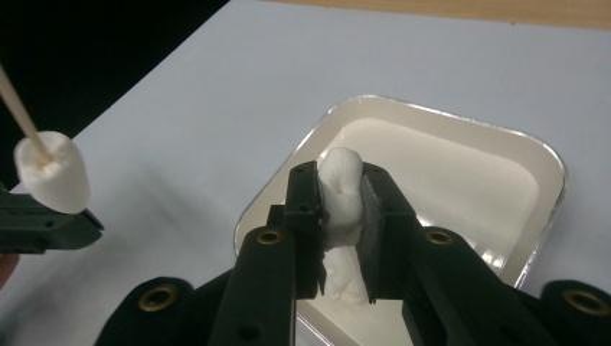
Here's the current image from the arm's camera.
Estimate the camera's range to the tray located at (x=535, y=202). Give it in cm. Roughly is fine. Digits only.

16

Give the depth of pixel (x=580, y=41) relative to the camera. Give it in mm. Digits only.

214

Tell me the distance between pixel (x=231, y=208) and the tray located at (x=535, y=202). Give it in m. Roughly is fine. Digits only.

0.20

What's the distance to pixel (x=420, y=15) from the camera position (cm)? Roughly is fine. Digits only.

29

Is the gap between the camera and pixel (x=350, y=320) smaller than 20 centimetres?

yes

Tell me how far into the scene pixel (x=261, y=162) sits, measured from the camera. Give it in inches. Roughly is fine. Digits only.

10

